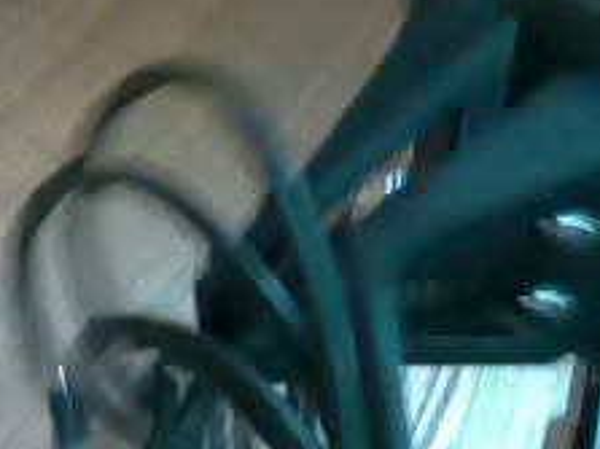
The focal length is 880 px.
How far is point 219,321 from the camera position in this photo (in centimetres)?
14.9

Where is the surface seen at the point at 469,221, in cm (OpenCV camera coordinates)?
(2.9, 0.0, 14.5)

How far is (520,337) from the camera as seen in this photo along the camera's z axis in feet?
0.573

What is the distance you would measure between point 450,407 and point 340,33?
30.5 centimetres

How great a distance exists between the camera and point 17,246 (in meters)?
0.466

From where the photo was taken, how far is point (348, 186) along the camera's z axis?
0.509 ft

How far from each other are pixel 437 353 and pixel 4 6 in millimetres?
463

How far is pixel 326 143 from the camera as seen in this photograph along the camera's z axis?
161 millimetres

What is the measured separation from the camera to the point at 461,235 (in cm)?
14.7

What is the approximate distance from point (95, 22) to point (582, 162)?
48.4 centimetres

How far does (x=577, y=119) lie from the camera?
5.80 inches

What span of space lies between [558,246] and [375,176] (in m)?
0.037

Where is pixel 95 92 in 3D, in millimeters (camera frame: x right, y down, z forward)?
(-122, -79, 545)

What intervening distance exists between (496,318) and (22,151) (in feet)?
1.256

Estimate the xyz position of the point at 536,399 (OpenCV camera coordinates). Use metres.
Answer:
(0.152, 0.112, 0.543)

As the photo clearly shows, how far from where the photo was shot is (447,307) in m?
0.174

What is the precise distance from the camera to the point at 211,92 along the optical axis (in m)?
0.580
